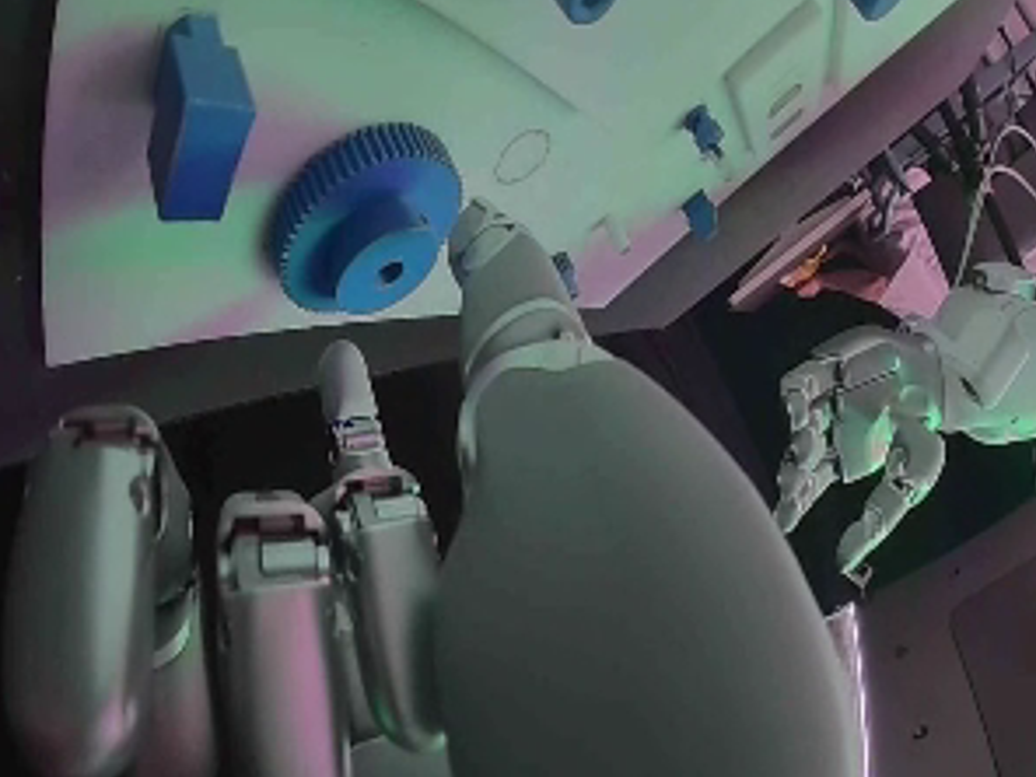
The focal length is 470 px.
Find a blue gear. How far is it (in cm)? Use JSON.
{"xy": [372, 211], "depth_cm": 12.3}
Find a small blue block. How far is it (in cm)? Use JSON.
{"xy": [204, 106], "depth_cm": 6.0}
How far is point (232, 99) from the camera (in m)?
0.063
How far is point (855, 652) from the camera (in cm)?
183.8
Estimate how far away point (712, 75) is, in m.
0.168
